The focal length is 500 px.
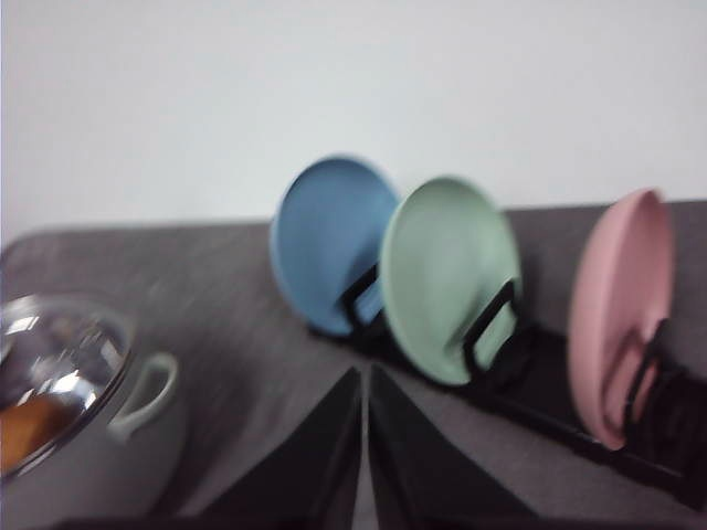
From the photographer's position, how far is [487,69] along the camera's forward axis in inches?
25.75

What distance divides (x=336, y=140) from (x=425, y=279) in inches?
14.56

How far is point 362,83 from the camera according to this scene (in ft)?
2.312

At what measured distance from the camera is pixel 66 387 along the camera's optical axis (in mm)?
518

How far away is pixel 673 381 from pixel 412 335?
0.752 feet

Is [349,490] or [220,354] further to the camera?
[220,354]

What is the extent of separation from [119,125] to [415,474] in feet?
3.005

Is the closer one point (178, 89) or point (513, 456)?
point (513, 456)

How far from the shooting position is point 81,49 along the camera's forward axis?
2.559 feet

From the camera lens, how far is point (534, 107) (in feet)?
2.194

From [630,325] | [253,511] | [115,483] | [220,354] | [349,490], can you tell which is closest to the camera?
[253,511]

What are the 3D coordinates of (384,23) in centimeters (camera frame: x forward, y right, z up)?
(65.2, 2.8, 31.2)

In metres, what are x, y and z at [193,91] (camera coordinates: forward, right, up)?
(0.775, -0.261, 0.267)

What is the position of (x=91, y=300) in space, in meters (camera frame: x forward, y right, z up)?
(0.491, -0.266, -0.036)

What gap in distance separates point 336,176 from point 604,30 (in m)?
0.368

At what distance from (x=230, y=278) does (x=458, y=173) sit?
376 mm

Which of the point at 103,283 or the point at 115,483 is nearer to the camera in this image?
the point at 115,483

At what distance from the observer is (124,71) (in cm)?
78.4

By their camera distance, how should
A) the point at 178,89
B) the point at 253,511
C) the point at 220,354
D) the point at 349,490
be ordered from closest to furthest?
the point at 253,511, the point at 349,490, the point at 220,354, the point at 178,89

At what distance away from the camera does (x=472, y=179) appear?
75.1 centimetres

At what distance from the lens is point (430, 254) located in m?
0.483

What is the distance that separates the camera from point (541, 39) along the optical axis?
2.031ft

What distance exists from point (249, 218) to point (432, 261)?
1.651ft
